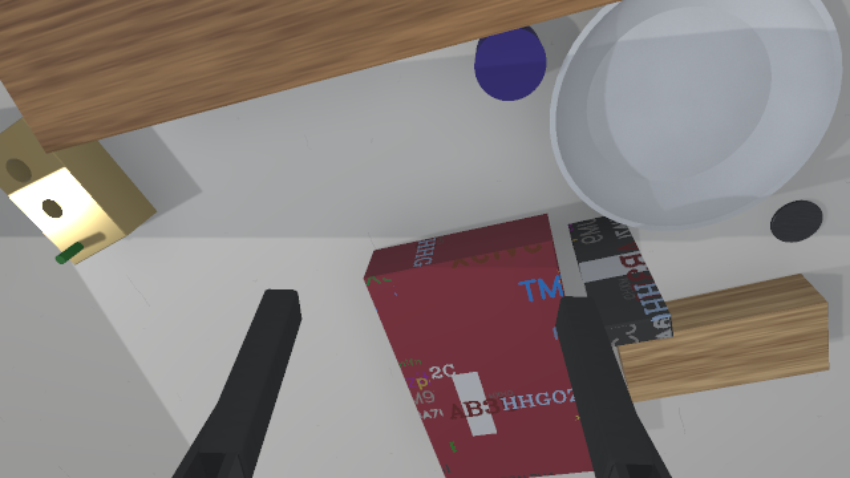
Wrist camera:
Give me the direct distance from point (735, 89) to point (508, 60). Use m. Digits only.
0.106

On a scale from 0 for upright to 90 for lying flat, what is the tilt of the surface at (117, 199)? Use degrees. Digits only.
0

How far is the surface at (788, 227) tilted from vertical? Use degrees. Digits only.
90

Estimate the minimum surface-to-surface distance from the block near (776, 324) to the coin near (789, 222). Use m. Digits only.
0.021

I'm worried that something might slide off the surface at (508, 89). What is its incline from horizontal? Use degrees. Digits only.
0

